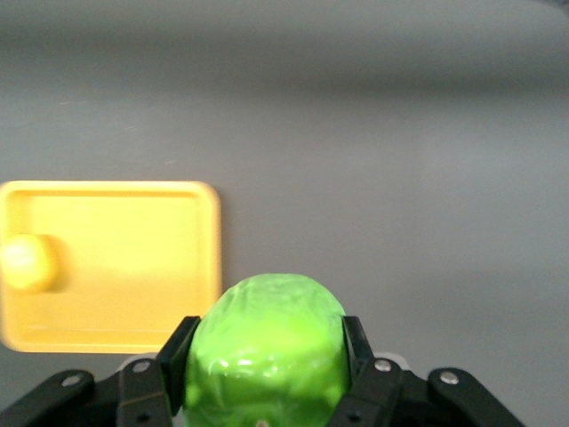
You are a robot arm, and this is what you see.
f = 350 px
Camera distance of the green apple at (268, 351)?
Its depth is about 112 millimeters.
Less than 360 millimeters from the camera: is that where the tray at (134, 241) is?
no
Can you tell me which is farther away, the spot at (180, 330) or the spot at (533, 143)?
That would be the spot at (533, 143).
